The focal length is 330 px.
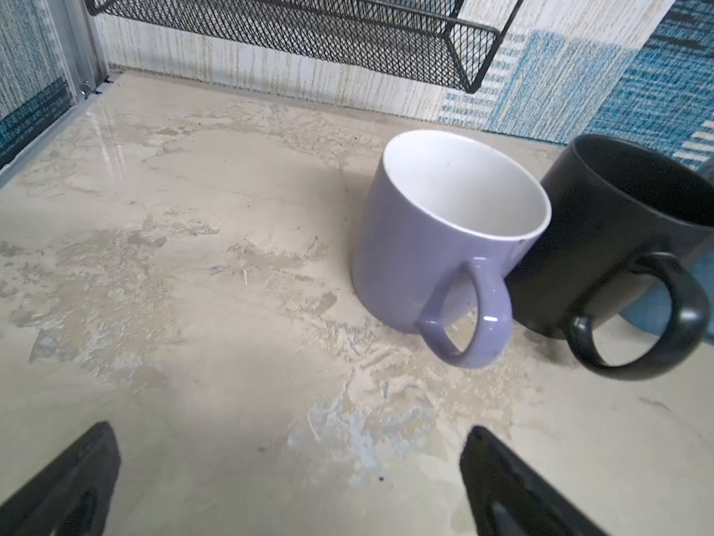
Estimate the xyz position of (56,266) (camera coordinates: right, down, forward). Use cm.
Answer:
(-18.3, 0.0, 17.7)

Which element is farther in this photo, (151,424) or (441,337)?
(441,337)

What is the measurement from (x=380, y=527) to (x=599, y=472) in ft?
0.401

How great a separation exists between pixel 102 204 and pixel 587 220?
304mm

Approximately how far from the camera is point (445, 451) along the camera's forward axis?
182mm

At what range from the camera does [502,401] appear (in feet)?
0.689

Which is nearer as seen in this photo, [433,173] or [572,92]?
[433,173]

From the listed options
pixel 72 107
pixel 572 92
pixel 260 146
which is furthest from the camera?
pixel 572 92

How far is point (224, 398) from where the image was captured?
0.163 metres

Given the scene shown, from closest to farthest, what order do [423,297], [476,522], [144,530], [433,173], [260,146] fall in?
[476,522], [144,530], [423,297], [433,173], [260,146]

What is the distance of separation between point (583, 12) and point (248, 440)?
0.509 metres

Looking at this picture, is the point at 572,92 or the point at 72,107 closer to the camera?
the point at 72,107

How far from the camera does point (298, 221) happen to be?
257 mm

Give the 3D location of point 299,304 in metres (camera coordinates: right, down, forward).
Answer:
(-0.038, 0.021, 0.210)

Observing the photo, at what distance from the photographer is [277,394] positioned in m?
0.172

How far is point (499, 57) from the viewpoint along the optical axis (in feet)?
1.373

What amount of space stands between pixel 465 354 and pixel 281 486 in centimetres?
9.8

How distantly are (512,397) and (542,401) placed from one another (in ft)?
0.061

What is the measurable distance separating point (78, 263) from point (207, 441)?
134 mm

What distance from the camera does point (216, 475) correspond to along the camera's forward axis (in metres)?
0.143

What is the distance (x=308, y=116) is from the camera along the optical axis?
0.368 m

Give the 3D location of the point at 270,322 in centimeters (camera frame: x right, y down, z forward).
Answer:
(-5.3, 3.0, 19.6)

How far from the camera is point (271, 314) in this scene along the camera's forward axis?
0.654 feet
